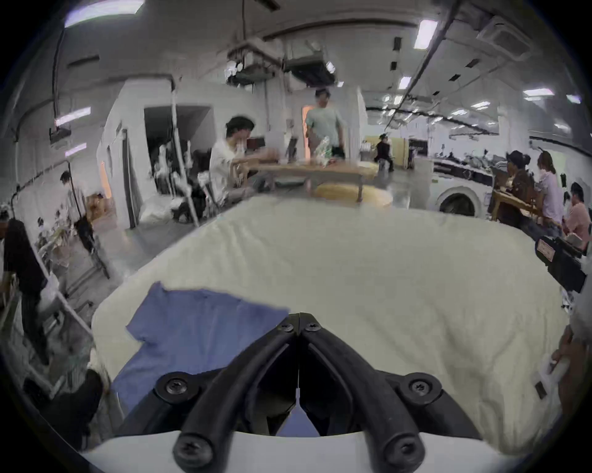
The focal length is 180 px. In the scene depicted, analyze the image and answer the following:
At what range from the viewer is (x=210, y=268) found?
44.5 cm

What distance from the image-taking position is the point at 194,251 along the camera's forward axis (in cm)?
52.4

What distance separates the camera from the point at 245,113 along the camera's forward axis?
14.433ft

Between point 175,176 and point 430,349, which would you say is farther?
point 175,176

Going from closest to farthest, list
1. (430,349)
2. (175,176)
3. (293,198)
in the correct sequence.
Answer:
(430,349), (293,198), (175,176)

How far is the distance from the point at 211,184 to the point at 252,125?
0.726 meters

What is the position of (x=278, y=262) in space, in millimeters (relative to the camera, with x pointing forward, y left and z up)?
(467, 48, -68)

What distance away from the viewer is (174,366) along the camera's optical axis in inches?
7.85

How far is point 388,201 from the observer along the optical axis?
1422 mm

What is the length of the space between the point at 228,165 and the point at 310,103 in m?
5.511

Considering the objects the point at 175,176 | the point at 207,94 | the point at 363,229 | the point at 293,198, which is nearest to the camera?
the point at 363,229

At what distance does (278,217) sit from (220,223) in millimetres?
256

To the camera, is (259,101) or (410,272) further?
(259,101)

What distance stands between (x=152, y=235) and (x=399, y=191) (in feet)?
15.766

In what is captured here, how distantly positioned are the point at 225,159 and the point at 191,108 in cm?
382.6

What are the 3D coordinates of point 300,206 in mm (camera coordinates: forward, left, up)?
(868, -20, 155)

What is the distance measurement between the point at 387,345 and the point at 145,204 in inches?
142.28

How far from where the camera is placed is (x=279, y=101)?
15.186 ft

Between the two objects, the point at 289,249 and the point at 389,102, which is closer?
the point at 289,249

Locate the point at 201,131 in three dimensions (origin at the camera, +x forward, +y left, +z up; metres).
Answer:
(3.860, 2.621, 2.936)

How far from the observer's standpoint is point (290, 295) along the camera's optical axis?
0.363 m

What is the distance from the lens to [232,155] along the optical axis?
1256mm

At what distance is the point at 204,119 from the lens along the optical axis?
3.648 metres
